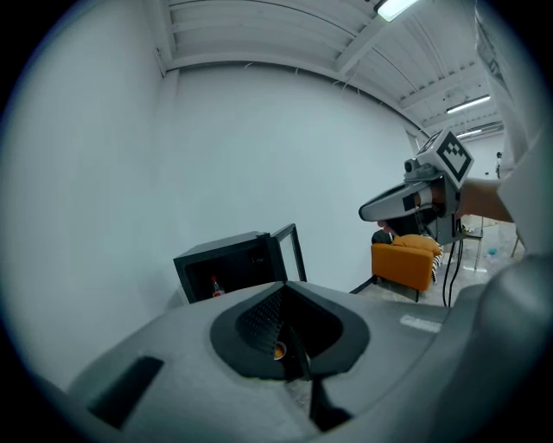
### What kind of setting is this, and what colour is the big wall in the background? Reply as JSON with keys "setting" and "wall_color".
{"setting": "indoor room", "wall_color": "white"}

### what's the gap in depth from the cabinet seen at column 226, row 264 to the spot at column 274, row 219
Reply in plain English.
How much farther the spot at column 274, row 219 is than the cabinet seen at column 226, row 264 from the camera: 30.1 cm.

### The spot at column 377, row 169 farther than the spot at column 300, row 177 by? Reply in plain English.
The difference in camera distance, the spot at column 377, row 169 minus the spot at column 300, row 177, is 25.5 cm.

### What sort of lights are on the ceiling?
Long, bright white tube-style lights

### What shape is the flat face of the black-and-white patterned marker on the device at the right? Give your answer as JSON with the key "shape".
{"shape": "square"}

### Tell me: the spot at column 195, row 137 or the spot at column 342, row 129, which is nearer the camera? Reply in plain English.
The spot at column 195, row 137 and the spot at column 342, row 129 differ in depth, and the closer of them is the spot at column 195, row 137.

